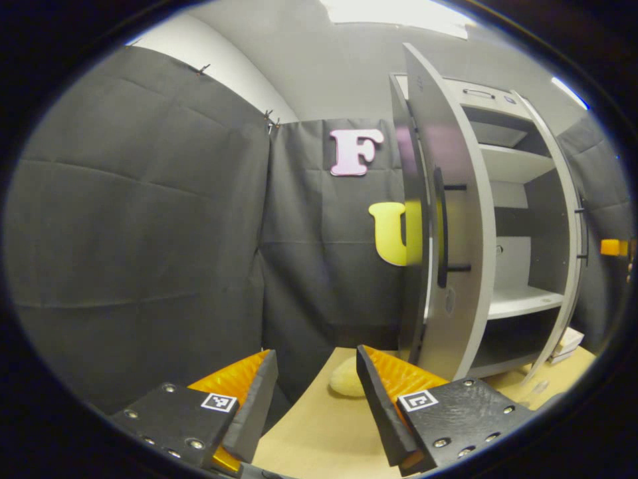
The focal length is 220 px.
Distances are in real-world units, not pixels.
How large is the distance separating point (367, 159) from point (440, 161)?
79.2 centimetres

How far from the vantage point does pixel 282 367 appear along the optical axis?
0.94 m

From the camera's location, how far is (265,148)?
1.07 meters

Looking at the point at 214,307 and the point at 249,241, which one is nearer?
the point at 214,307

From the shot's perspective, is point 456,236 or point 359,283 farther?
point 359,283

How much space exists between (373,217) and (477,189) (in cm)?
78.7

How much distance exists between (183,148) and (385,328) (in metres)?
1.19

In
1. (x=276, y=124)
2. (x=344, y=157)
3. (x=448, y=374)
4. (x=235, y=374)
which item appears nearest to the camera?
(x=235, y=374)

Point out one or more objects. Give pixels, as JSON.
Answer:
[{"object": "grey cabinet", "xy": [517, 180]}, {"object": "wooden table", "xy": [317, 432]}, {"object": "white box", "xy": [566, 342]}]

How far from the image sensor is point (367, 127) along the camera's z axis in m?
1.04

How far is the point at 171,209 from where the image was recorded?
553 millimetres

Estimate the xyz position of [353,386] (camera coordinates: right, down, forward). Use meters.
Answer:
(0.103, 0.495, 0.482)

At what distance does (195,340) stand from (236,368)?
0.67m

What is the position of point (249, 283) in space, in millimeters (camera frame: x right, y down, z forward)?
(-304, 219, 877)

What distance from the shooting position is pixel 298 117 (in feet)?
8.34

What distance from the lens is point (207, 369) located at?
22.21 inches

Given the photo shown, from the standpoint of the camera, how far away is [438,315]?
0.30 metres

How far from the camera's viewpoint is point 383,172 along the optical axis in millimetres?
978
